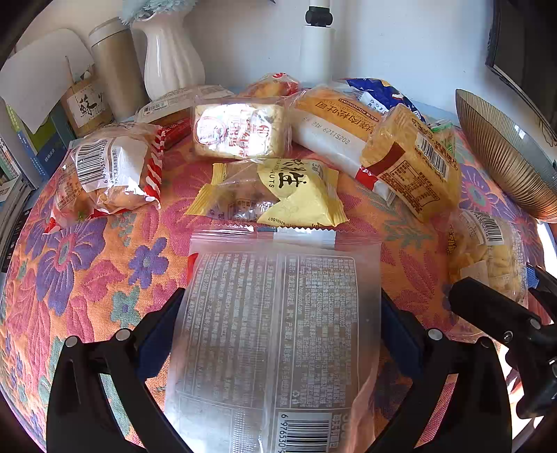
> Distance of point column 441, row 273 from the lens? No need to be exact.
112 millimeters
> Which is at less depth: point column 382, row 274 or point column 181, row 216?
Point column 382, row 274
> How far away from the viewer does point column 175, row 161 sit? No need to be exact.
175 millimeters
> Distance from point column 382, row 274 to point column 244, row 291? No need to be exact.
79 millimeters
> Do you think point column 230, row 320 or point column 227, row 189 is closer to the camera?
Point column 230, row 320
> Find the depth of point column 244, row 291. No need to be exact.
93 millimeters
